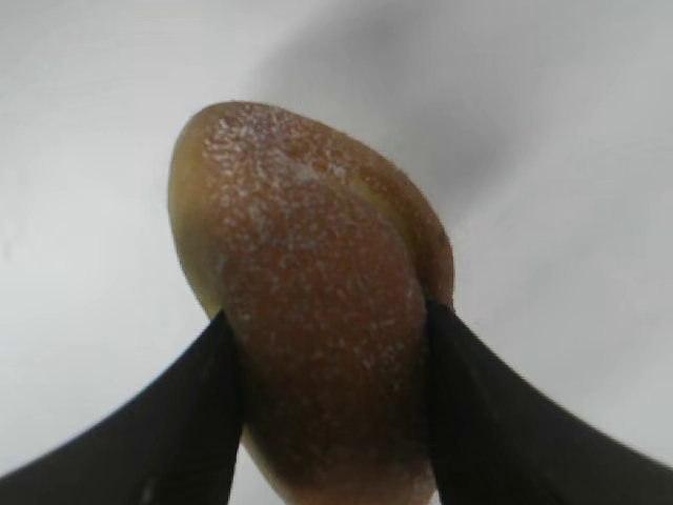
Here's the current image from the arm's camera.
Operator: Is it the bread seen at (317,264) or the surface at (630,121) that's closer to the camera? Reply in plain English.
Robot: Comparing the bread seen at (317,264) with the surface at (630,121), the nearer to the camera is the bread seen at (317,264).
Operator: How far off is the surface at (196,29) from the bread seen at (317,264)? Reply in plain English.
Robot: Going straight from the bread seen at (317,264) to the surface at (196,29) covers 14.9 cm.
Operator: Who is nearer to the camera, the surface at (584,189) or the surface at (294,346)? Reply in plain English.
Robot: For the surface at (584,189) versus the surface at (294,346), closer to the camera is the surface at (294,346).
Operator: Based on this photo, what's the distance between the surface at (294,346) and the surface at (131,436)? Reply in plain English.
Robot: The distance separating the surface at (294,346) and the surface at (131,436) is roughly 3.7 cm.
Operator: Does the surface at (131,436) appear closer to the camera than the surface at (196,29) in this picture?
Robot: yes
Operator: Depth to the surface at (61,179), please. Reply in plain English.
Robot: Relative to the camera, the surface at (61,179) sits at a depth of 21.7 cm.
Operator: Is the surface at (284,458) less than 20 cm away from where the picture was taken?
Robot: yes
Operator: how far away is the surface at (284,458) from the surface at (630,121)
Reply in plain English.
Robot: A string stretched from the surface at (630,121) to the surface at (284,458) would measure 24.7 cm.
